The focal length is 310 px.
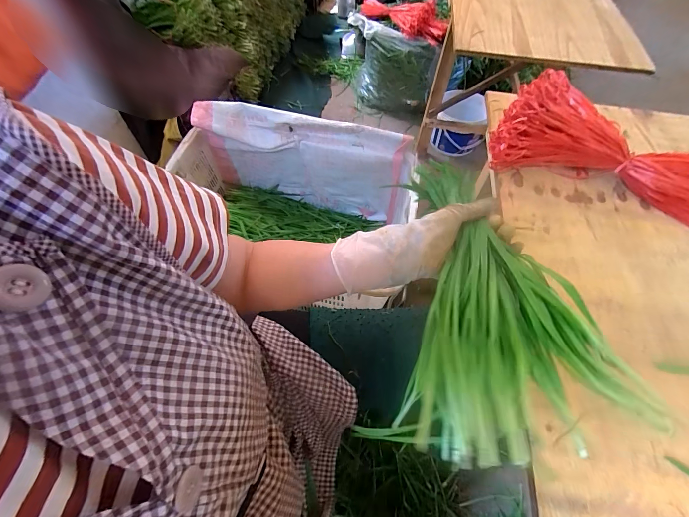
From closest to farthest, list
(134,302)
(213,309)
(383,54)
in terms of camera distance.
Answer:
(134,302) → (213,309) → (383,54)

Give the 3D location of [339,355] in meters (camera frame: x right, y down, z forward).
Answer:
(-0.008, 0.146, 0.467)

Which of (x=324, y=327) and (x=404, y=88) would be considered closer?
(x=324, y=327)

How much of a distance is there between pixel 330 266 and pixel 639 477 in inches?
14.21

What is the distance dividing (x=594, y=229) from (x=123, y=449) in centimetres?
58.5

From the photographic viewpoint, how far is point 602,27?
811 mm

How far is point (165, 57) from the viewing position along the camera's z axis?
3.524 ft

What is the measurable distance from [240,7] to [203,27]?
0.982 ft

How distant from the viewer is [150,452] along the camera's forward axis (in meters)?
0.180

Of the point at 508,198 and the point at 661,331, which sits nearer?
the point at 661,331

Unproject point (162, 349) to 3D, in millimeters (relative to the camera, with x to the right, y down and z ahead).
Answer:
(-126, 63, 214)

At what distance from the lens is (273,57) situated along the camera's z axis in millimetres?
1657

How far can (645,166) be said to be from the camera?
0.474 metres

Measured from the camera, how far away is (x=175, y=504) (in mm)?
190

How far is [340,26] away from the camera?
2050 mm

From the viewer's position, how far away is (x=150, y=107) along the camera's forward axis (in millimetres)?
1089

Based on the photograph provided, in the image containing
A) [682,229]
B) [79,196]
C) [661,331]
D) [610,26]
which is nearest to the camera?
[79,196]

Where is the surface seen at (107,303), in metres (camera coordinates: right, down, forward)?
(-0.149, 0.028, 0.194)

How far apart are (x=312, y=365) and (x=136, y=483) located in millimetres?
272

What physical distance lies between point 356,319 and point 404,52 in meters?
1.310

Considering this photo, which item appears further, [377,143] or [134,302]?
[377,143]

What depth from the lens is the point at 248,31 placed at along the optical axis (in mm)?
1410

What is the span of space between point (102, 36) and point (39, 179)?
47.24 inches
